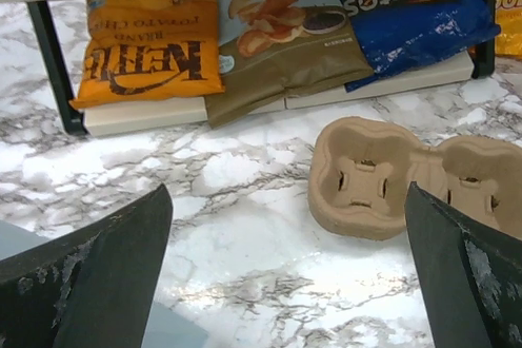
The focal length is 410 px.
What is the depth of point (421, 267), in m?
0.130
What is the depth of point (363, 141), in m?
0.406
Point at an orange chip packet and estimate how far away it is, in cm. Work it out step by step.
Location: (152, 49)
Opposite edges: (86, 50), (218, 36)
Apparent size = √((218 − 86)² + (50 − 36)²) = 133 px
Actual size ≈ 15.0 cm
Depth = focal length × actual size / apparent size = 410 × 15.0 / 133 = 46.2 cm
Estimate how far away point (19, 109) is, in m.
0.504
